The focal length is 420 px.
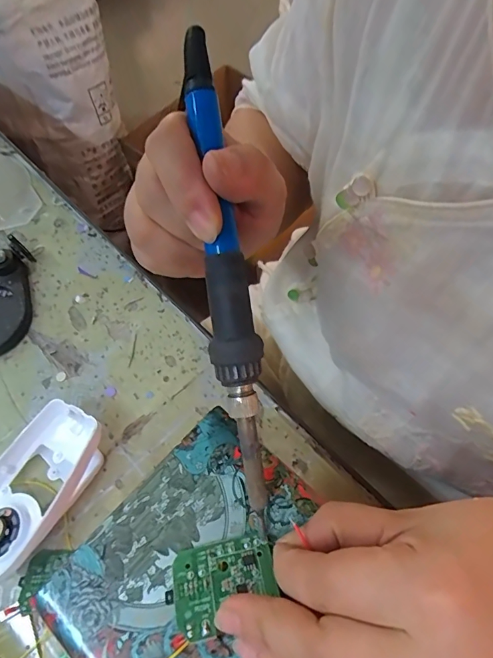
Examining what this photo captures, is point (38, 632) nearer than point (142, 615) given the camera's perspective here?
No

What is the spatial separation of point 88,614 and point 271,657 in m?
0.08

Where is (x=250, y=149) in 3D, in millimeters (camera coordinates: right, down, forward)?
(2, -70, 166)

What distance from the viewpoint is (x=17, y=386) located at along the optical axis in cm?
32.4

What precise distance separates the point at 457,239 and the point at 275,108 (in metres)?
0.17

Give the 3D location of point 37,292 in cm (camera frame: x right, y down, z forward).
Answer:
(-17.9, -3.1, 36.2)

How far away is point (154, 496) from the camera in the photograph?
0.20 meters

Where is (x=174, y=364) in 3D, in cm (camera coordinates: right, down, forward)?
(-5.6, 2.8, 32.9)

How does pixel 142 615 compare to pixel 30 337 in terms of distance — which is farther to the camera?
pixel 30 337

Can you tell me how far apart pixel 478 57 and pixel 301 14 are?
5.16 inches

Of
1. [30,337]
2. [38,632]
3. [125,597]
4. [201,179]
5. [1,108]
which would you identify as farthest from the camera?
[1,108]

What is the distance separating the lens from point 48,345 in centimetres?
34.0

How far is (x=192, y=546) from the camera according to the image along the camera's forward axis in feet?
0.62

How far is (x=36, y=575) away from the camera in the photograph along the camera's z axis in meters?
0.26

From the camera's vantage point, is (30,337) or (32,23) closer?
(30,337)

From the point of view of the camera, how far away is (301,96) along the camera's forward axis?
0.897ft

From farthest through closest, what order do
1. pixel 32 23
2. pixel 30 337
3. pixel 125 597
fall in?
pixel 32 23
pixel 30 337
pixel 125 597

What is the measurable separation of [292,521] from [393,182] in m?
0.17

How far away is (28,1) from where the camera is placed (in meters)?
0.68

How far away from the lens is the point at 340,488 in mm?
282

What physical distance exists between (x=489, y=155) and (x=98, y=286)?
296 mm

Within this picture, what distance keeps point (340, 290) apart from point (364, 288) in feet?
0.09

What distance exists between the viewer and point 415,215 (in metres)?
0.21
